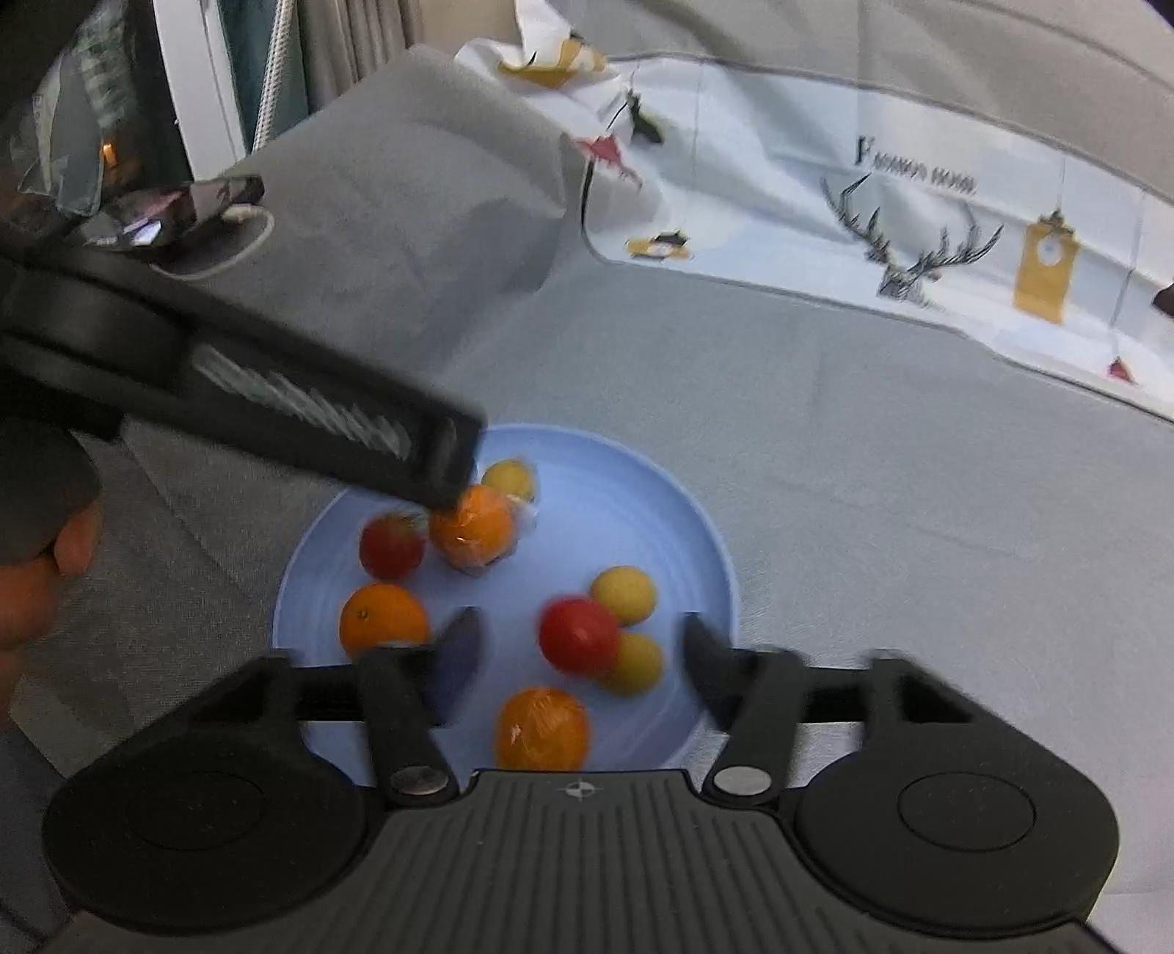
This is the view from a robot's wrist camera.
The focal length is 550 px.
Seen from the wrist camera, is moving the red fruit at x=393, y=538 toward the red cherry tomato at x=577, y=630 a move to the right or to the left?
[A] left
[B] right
[B]
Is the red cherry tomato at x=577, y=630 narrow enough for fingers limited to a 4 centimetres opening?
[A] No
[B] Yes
[B]
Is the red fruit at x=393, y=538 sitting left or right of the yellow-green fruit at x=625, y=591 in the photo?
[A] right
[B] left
[B]
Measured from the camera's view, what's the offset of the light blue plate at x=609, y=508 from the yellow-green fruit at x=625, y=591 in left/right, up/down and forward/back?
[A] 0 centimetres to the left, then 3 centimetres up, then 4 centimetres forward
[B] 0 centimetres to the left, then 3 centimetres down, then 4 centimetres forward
[A]
